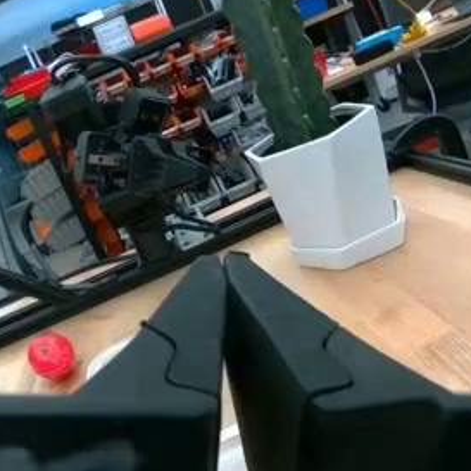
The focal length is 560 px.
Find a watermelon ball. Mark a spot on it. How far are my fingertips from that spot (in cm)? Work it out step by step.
Where the fingertips would meet: pixel (218, 278), depth ≈ 10.9 cm
Watermelon ball: pixel (52, 361), depth ≈ 58.1 cm
Ahead = object depth − fingertip depth = 58.1 − 10.9 = 47.2 cm
Right of the fingertips ≈ -12.6 cm
Down from the fingertips ≈ 16.7 cm
Total distance = √(ahead² + right² + down²) = √(47.2² + (-12.6)² + 16.7²) = 51.6 cm
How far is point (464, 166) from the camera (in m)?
0.645
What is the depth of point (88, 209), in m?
2.977
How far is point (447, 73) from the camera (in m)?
2.857
